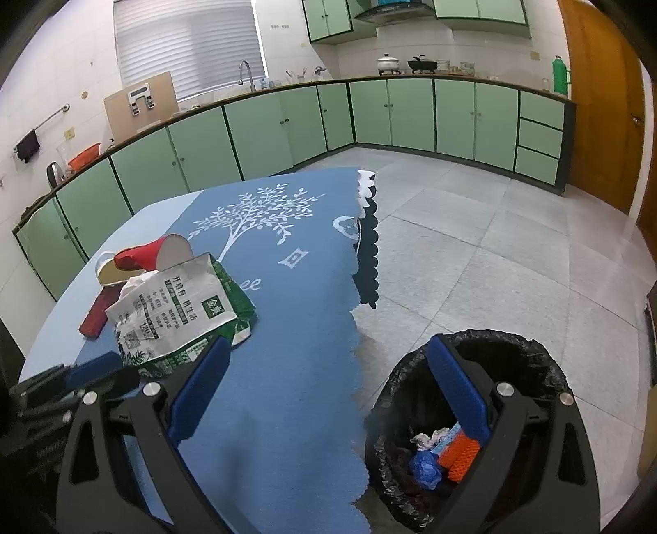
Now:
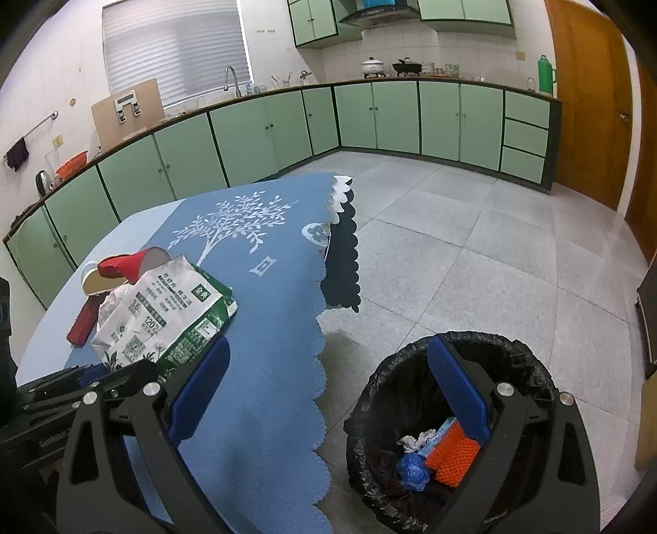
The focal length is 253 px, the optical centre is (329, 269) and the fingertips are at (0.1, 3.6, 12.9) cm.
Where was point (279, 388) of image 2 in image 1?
[318, 384]
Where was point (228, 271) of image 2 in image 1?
[256, 262]
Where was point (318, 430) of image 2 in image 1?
[356, 426]
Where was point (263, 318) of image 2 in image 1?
[298, 311]
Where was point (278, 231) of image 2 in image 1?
[306, 223]
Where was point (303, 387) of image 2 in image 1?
[343, 383]
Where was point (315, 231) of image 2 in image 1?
[346, 225]
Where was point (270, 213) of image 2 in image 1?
[295, 206]
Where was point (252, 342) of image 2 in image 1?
[288, 335]
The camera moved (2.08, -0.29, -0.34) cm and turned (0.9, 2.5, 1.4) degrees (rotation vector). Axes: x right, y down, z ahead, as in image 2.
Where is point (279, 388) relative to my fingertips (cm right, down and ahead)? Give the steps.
In image 1: (318, 384)
Lens distortion: too large to triangulate
Depth by eye: about 14.6 cm
Right of the camera: about -3.2 cm
Down from the camera: about 7.6 cm
Offset = (right, down, depth) - fingertips = (-3.2, 7.6, 14.6) - (0.1, 3.6, 12.9) = (-3.3, 4.0, 1.7) cm
Between the fingers? no
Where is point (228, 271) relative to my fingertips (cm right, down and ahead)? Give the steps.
In image 1: (256, 262)
Lens distortion: too large to triangulate
Depth by eye: about 25.1 cm
Right of the camera: about -10.6 cm
Down from the camera: about 0.2 cm
Offset = (right, down, depth) - fingertips = (-10.6, 0.2, 25.1) - (0.1, 3.6, 12.9) = (-10.7, -3.4, 12.2) cm
Between the fingers? no
